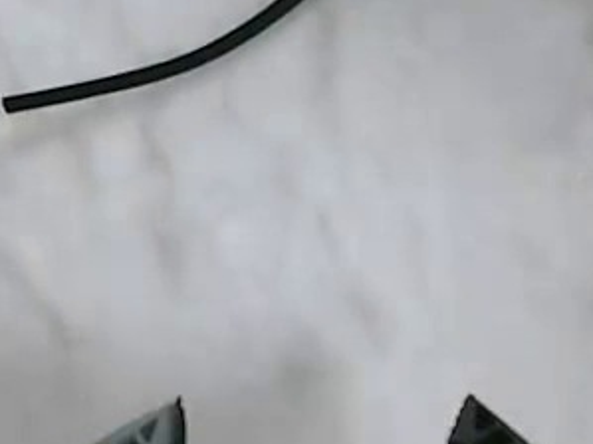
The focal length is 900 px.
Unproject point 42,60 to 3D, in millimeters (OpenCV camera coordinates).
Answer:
(-44, -28, 154)

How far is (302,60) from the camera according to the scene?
14.9 centimetres

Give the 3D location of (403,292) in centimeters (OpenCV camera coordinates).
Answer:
(1.7, 1.1, 14.5)

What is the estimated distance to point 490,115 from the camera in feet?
0.476

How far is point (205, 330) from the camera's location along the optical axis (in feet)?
0.484

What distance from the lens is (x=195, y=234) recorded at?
0.149 metres

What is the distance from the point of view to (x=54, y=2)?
155 millimetres

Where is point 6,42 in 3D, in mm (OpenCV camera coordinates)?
(-51, -31, 155)

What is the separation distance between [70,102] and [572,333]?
0.291ft

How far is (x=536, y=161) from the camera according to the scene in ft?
0.472

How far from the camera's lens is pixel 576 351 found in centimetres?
14.2

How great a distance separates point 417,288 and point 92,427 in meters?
0.059

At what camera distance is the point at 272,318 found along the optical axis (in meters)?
0.146

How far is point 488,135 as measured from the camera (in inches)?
5.71

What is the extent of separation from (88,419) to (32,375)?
12 mm

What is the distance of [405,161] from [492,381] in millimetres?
37
